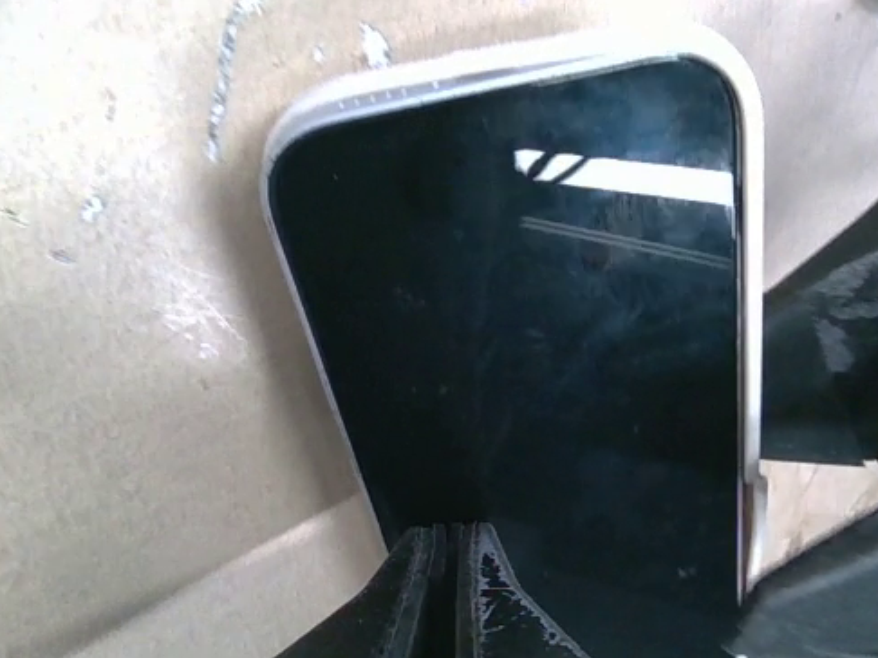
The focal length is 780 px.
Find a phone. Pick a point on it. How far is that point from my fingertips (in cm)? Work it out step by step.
Where the fingertips would meet: pixel (453, 540), depth ≈ 14.8 cm
Phone: pixel (512, 185), depth ≈ 11.6 cm
Forward = object depth − fingertip depth = 11.6 − 14.8 = -3.2 cm
Right of the fingertips ≈ 1.0 cm
Down from the fingertips ≈ -5.8 cm
Total distance = √(forward² + right² + down²) = √((-3.2)² + 1.0² + (-5.8)²) = 6.7 cm
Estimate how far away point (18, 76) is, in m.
0.10
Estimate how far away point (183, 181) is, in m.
0.12
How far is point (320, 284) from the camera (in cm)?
12.4
